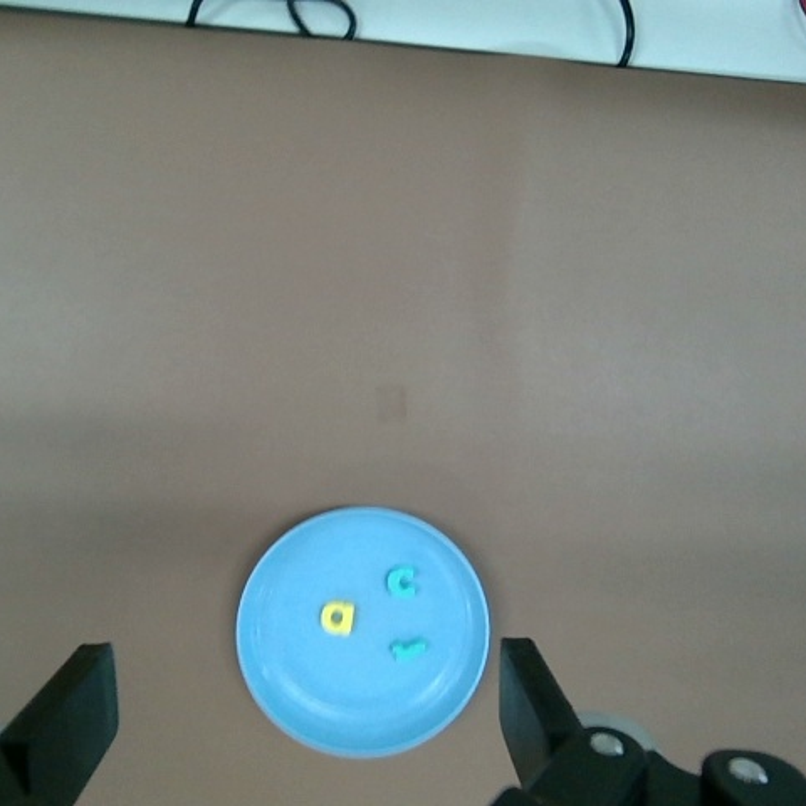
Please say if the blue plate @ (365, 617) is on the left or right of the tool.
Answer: Right.
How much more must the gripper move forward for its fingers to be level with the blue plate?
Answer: 35.3 cm.
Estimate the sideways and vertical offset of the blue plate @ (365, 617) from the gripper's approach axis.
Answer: Right: 2.0 cm / down: 13.7 cm.
